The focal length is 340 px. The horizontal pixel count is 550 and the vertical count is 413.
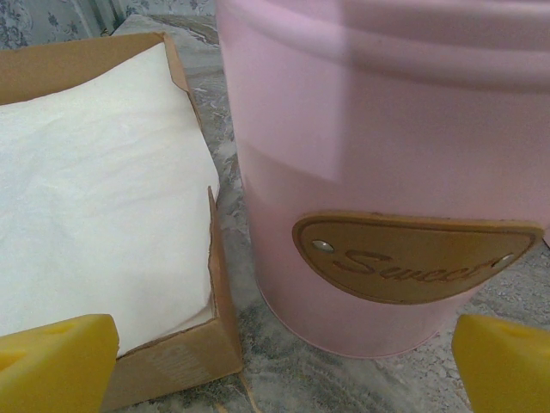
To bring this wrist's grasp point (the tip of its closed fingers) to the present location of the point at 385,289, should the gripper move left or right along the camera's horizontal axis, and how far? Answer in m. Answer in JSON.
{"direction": "right", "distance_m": 0.027}

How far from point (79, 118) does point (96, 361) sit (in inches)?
7.18

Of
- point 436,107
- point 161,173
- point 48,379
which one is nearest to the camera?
point 436,107

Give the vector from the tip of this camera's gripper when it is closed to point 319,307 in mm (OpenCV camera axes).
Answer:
(13, 0, 24)

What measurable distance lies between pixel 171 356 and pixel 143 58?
0.660 ft

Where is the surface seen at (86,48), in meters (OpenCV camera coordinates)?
(-0.127, -0.104, 0.220)

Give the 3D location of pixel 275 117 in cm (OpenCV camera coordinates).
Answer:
(-0.1, -1.8, 6.6)

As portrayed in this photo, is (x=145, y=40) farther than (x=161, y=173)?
Yes

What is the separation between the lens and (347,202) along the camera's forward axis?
70 millimetres

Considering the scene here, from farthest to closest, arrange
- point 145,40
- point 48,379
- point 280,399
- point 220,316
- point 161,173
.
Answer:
1. point 145,40
2. point 161,173
3. point 280,399
4. point 220,316
5. point 48,379

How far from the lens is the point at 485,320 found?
0.084 m

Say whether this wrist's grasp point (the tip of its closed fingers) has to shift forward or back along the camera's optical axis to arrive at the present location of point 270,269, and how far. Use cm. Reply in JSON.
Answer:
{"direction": "forward", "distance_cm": 3.4}

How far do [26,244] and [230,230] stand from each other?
101mm

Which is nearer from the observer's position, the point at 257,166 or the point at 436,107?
the point at 436,107

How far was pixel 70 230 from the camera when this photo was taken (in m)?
0.167

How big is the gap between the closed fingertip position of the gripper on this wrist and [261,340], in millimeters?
68

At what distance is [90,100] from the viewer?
224 mm

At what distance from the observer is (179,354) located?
4.33 inches

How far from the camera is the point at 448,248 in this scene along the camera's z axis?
0.239 feet

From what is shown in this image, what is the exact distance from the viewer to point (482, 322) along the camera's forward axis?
0.270ft

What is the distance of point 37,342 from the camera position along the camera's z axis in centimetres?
7.3

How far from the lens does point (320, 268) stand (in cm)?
9.4

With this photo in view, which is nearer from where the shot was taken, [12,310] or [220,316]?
[220,316]

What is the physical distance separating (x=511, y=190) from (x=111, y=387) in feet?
0.425

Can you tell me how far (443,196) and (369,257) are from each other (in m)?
0.025

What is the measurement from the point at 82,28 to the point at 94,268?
363 millimetres

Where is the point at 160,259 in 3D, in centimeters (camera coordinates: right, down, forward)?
(-5.4, 2.4, 15.1)
